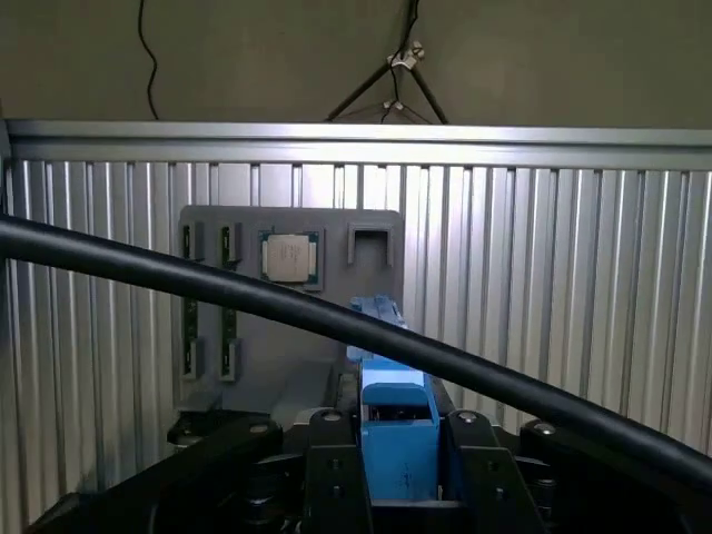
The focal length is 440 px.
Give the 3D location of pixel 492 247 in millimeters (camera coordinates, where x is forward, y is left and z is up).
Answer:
(411, -128, 23)

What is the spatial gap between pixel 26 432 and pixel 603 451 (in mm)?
527

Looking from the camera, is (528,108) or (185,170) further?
(528,108)

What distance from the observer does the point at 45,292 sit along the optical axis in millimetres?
425

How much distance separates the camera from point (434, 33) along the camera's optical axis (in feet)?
3.985

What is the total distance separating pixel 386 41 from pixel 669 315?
1.055 m

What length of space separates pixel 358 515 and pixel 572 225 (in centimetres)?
40.4

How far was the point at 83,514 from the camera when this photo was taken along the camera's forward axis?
0.073m

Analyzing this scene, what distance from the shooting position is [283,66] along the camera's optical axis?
120.4 cm

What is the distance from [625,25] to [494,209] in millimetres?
1198

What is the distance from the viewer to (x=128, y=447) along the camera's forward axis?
1.423 ft

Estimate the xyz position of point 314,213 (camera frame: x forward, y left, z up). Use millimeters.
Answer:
(404, 38, 54)

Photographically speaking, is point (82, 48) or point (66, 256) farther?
point (82, 48)

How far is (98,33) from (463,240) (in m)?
1.314

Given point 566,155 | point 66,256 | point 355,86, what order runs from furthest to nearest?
1. point 355,86
2. point 566,155
3. point 66,256

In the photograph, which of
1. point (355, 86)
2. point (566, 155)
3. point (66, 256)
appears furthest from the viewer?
point (355, 86)

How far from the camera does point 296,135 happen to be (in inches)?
15.99

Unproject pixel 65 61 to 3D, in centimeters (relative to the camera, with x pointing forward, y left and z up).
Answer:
(122.0, 81.9, 59.3)

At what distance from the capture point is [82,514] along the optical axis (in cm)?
7.3

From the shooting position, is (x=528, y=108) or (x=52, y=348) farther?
(x=528, y=108)

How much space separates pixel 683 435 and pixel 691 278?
0.152m

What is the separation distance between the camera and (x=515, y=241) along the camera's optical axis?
1.345 feet

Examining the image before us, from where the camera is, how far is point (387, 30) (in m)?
1.195
